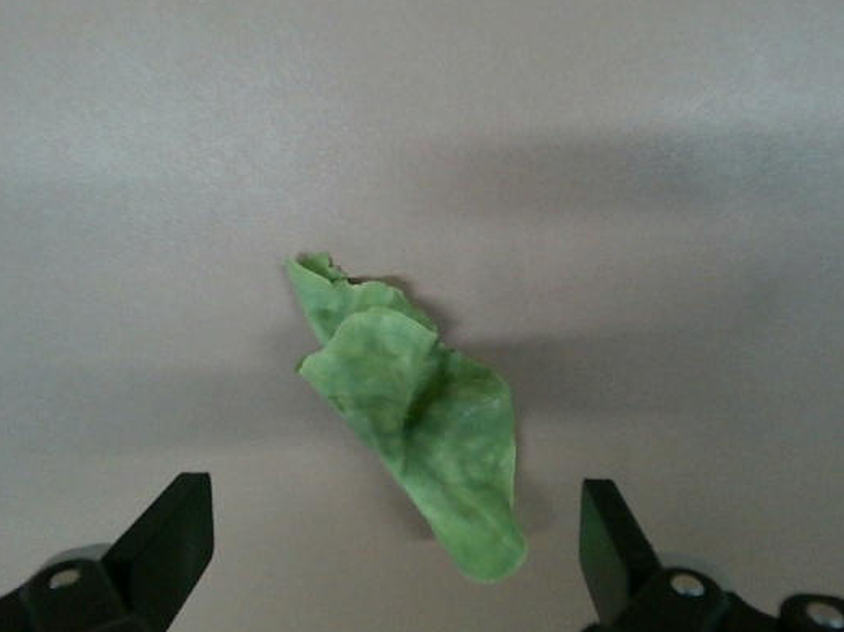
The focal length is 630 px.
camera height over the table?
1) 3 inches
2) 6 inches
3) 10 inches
3) 10 inches
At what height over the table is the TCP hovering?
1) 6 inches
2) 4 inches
2) 4 inches
